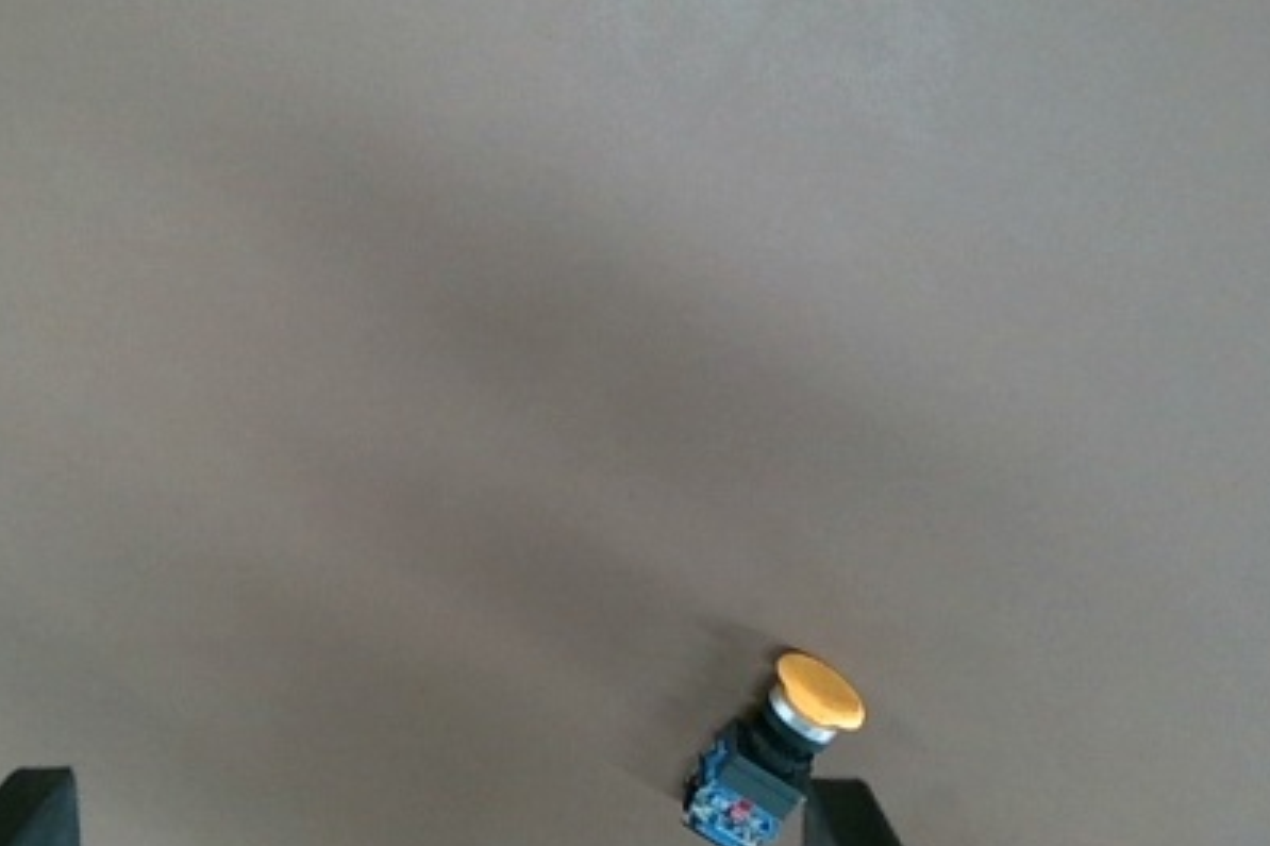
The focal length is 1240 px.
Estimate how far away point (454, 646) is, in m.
0.518
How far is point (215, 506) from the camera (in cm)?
51.7
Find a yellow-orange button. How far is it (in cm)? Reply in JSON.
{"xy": [780, 742], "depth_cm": 48.5}
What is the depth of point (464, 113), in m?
0.472
